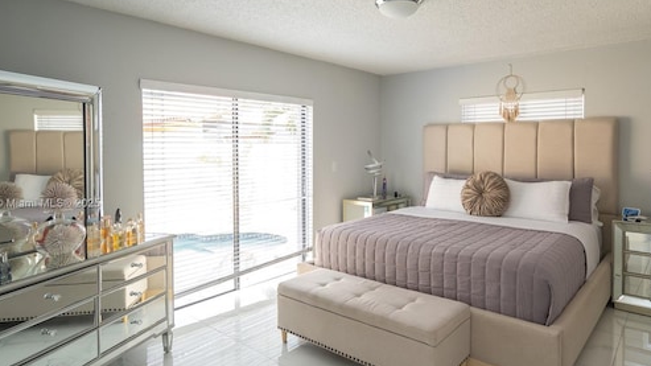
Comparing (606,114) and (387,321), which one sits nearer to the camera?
(387,321)

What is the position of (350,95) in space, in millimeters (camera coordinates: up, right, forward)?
(1090, 328, 5385)

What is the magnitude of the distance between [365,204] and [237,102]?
191 centimetres

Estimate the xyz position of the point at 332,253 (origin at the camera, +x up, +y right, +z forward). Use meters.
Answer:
(-0.58, 0.06, 3.47)

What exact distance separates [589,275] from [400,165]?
2.92 m

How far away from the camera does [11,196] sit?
7.97 ft

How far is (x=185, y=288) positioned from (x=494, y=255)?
263cm

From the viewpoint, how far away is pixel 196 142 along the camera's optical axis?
385 centimetres

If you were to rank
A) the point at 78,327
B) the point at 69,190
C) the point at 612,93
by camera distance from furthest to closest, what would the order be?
the point at 612,93 → the point at 69,190 → the point at 78,327

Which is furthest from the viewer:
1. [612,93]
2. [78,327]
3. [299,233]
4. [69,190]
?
[299,233]

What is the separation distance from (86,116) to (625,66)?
4.50 m

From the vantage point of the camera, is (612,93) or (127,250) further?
(612,93)

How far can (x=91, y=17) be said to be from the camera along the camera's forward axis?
3.17 m

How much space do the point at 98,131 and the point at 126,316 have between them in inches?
46.8

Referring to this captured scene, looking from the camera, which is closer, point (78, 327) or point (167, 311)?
point (78, 327)

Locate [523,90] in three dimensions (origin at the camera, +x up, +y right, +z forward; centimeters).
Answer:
(100, 215, 451)

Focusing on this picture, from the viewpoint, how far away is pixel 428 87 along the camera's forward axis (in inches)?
210

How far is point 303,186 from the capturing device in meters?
4.90

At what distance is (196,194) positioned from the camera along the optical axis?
3859mm

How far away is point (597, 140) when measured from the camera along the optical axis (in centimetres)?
391

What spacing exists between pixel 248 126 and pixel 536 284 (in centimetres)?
298

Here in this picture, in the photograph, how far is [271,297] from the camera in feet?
13.0

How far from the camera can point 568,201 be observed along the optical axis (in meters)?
3.73
